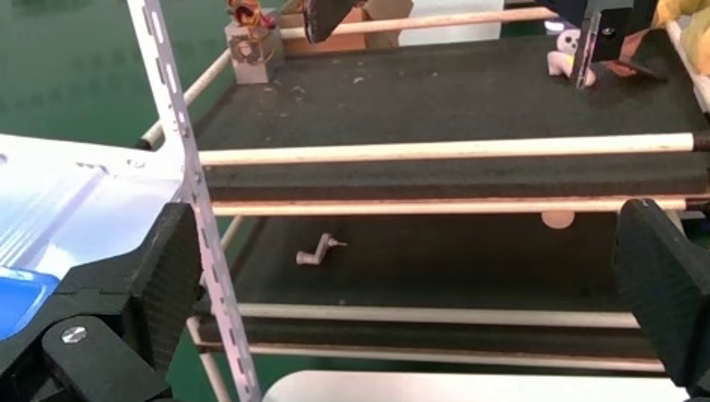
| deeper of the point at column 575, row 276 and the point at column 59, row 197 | the point at column 575, row 276 |
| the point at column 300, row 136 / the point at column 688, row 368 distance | 1.2 meters |
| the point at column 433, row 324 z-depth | 1.3 meters |
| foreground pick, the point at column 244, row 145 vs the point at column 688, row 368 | the point at column 688, row 368 |
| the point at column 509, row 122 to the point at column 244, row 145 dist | 0.5 meters |
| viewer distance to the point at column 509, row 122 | 1.3 meters |
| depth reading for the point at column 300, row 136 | 1.3 meters |
